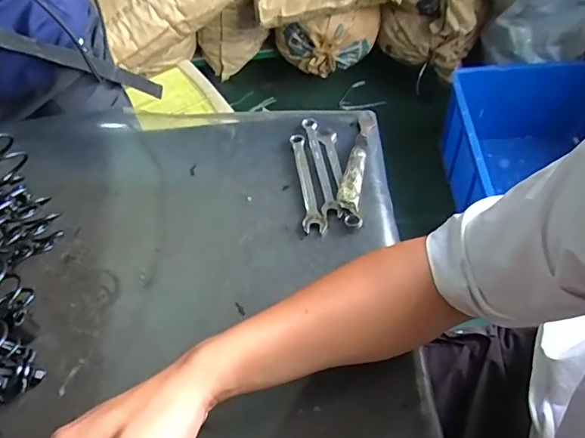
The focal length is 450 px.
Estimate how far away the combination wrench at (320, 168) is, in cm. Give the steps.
Edges: (307, 118), (330, 210)
Real size across the line of sight ≈ 11.9 cm
Size in the image = √((330 - 307)² + (210 - 118)²) = 95 px
Distance = focal length · real size / size in the image = 450 · 11.9 / 95 = 56.4 cm
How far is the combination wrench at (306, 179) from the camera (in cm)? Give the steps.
Edges: (293, 134), (320, 234)
Real size across the line of sight ≈ 12.8 cm
Size in the image = √((320 - 293)² + (234 - 134)²) = 104 px
Distance = focal length · real size / size in the image = 450 · 12.8 / 104 = 55.4 cm
